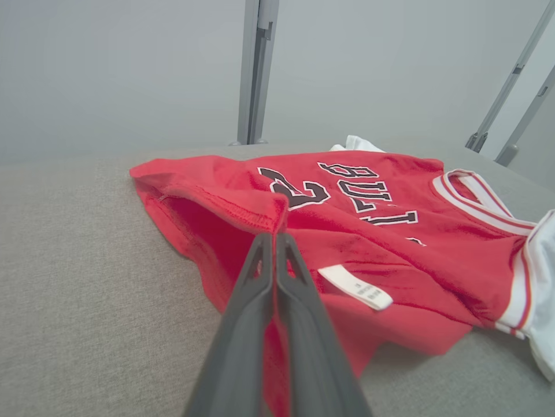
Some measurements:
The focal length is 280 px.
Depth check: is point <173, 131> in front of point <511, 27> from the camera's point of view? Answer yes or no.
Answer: Yes
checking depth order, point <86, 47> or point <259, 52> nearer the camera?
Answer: Point <86, 47>
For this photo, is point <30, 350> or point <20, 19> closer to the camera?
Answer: Point <30, 350>
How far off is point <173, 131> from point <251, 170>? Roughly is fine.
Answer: 0.41 metres
